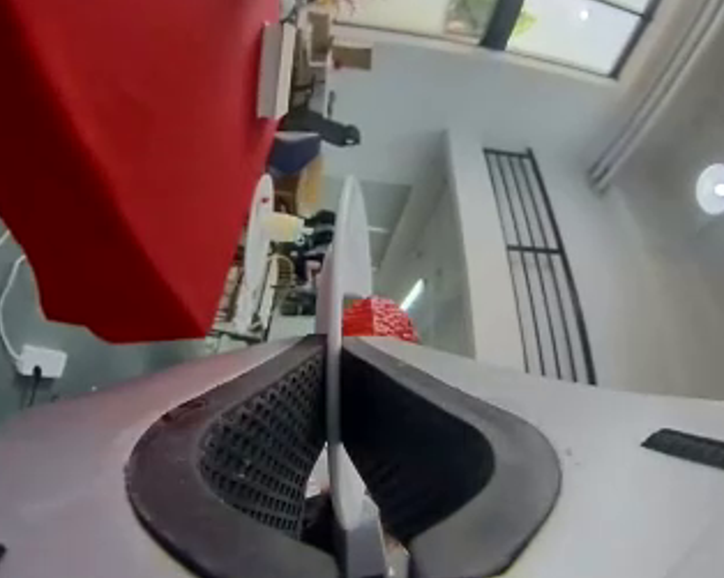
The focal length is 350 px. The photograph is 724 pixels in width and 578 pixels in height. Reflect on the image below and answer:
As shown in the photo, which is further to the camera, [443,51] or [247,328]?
[443,51]

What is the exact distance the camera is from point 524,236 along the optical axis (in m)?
4.15

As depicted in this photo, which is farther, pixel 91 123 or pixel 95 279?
pixel 95 279

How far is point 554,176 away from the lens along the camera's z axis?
4.64 meters

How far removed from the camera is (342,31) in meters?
3.20

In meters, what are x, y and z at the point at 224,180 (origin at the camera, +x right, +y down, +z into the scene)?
(-0.261, -0.195, 0.607)

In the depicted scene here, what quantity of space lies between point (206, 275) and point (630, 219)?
5737 mm

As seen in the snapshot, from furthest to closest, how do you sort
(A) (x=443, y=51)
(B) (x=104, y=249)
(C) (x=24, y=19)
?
(A) (x=443, y=51) → (B) (x=104, y=249) → (C) (x=24, y=19)

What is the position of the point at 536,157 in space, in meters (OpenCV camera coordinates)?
(2.603, -1.768, 4.651)

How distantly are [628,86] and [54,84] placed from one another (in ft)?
18.49

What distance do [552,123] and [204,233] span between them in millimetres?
5048

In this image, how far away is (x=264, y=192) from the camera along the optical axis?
1.38 meters

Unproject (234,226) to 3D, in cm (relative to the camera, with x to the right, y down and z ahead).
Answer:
(-28.2, -12.8, 73.6)

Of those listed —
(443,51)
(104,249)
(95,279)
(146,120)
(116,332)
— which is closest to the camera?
(146,120)

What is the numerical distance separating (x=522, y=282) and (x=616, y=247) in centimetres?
169.3

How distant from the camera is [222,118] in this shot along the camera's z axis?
0.51 m

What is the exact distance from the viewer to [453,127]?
14.228 feet

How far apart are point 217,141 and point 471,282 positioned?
331.4 centimetres

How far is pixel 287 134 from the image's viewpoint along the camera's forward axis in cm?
191.0

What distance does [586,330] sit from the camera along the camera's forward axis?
3.72 m

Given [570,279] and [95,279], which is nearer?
[95,279]

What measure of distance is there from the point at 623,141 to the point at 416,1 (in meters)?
3.43

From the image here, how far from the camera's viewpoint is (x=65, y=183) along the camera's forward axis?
0.845 ft
